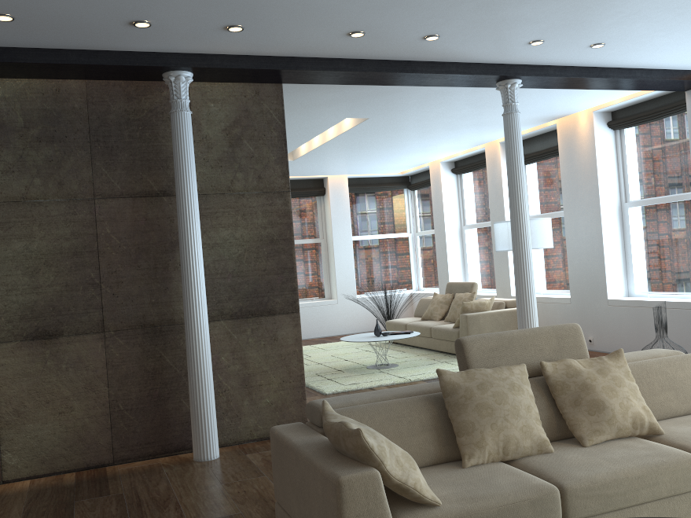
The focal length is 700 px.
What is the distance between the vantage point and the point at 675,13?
505cm

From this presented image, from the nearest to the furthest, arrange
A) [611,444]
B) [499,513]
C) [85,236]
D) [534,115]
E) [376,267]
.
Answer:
[499,513], [611,444], [85,236], [534,115], [376,267]

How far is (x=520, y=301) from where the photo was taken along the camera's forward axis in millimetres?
6254

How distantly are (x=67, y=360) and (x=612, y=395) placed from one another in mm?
3741

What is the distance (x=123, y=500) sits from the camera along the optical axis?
439 cm

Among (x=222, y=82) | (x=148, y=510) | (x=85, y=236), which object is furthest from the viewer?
(x=222, y=82)

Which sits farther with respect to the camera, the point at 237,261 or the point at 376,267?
the point at 376,267

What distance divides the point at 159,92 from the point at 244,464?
289 cm

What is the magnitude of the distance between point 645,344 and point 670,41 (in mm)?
3731

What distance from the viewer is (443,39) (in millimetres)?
5236

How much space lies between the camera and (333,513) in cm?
267

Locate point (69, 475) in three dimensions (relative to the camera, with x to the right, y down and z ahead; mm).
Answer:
(-2001, 1567, 5053)

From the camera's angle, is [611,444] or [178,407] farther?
[178,407]

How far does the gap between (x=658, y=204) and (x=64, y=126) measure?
652cm

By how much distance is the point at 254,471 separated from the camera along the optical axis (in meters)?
4.80

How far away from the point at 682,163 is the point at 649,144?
55 centimetres

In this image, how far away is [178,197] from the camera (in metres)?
5.19

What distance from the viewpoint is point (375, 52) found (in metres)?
5.42

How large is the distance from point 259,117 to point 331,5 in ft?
5.07

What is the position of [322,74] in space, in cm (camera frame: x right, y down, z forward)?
(-18, -147, 555)

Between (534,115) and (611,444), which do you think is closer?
(611,444)

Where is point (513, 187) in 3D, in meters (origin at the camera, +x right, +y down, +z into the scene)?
(1.51, -0.64, 6.25)

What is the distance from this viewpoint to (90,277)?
5196mm
